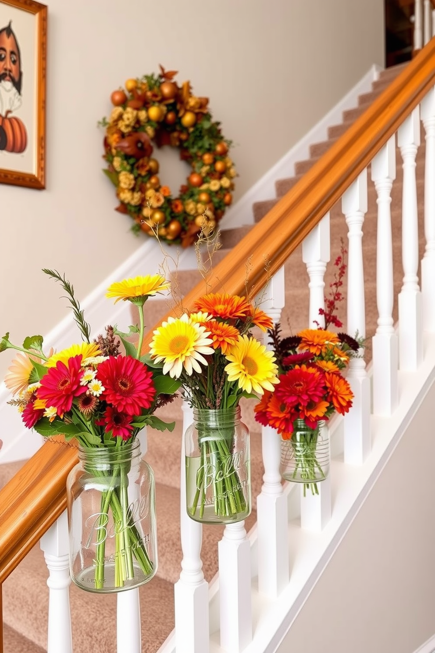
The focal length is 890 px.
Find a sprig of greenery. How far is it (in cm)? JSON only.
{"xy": [72, 302], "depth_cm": 106.1}
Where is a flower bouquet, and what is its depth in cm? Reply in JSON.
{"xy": [216, 397], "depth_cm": 116.8}
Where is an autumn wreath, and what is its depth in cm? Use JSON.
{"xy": [175, 130], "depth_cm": 262.0}
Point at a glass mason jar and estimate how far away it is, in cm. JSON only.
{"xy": [112, 519], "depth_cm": 108.9}
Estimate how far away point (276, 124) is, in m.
3.131
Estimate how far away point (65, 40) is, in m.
2.381
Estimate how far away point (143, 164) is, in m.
2.456
